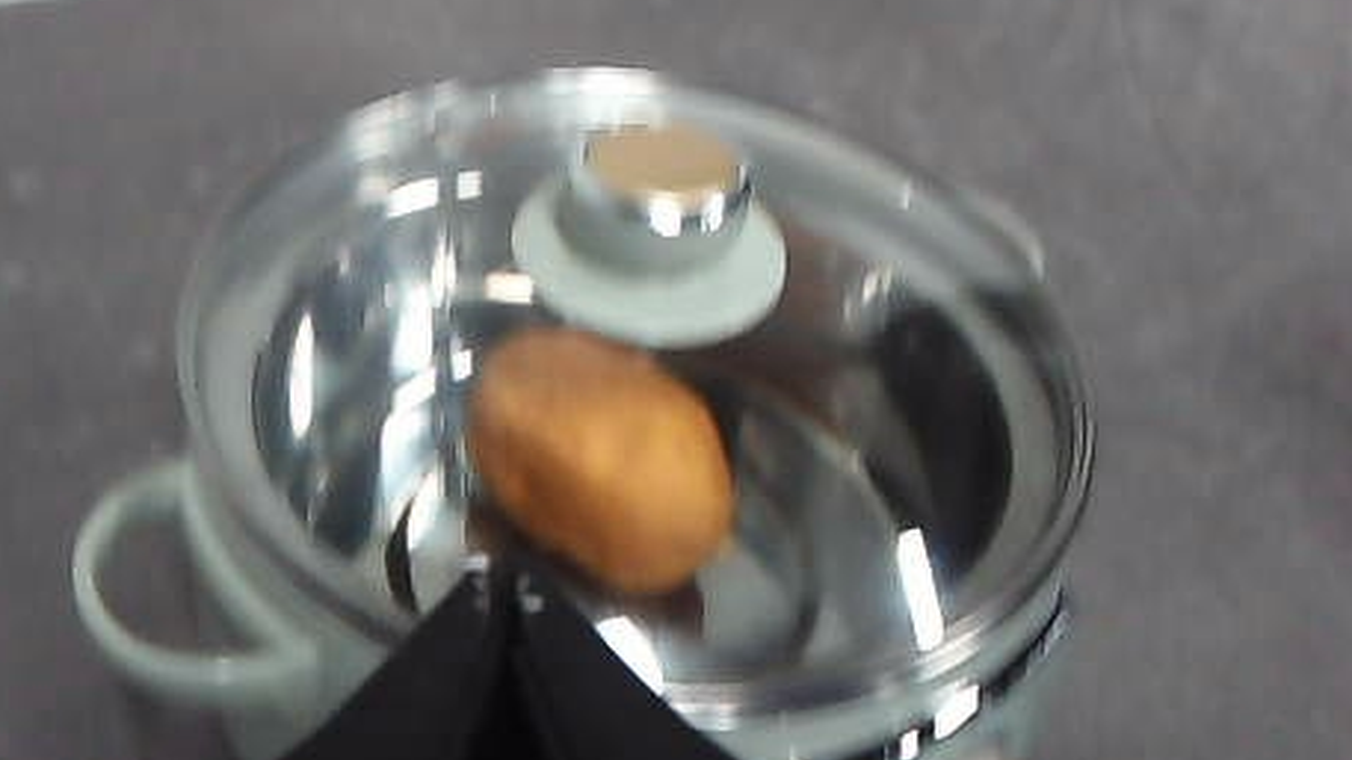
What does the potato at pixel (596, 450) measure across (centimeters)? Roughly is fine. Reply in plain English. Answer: The potato at pixel (596, 450) is roughly 9 centimeters across.
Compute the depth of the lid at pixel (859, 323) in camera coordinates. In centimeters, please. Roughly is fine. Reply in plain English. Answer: The lid at pixel (859, 323) has a depth from the camera of 42 centimeters.
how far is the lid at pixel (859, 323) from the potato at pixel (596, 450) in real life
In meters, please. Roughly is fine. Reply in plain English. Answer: The lid at pixel (859, 323) lies at a distance from the potato at pixel (596, 450) of about 0.11 meters.
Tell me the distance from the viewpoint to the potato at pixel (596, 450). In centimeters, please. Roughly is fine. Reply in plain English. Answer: The depth of the potato at pixel (596, 450) is 37 centimeters.
